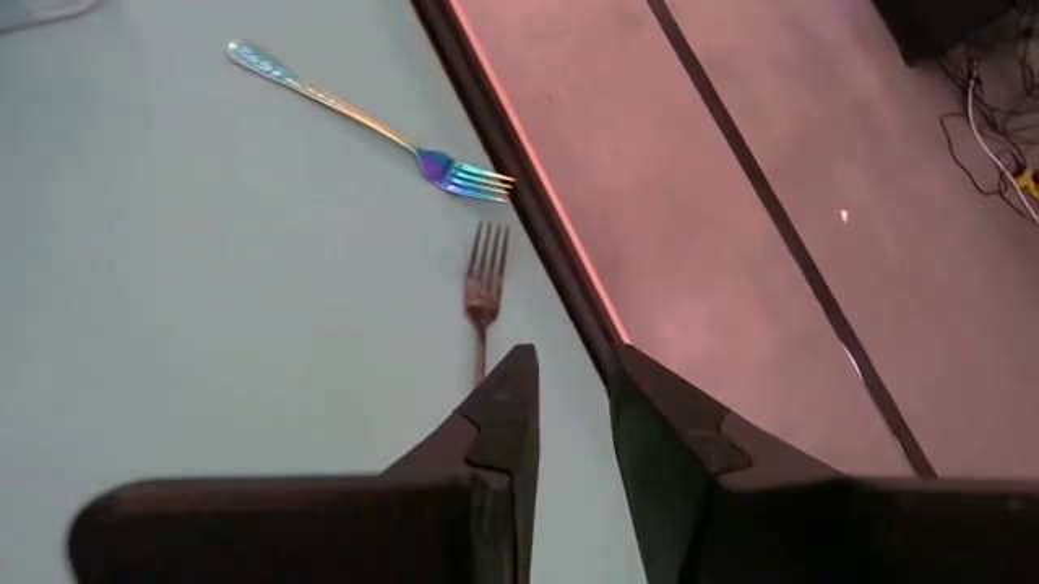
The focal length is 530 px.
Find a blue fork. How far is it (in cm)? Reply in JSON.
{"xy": [463, 179], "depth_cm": 36.8}
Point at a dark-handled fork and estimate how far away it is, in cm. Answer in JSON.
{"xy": [484, 274], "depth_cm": 35.8}
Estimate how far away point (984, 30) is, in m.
2.10
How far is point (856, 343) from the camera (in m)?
1.62
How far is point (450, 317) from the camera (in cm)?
34.6
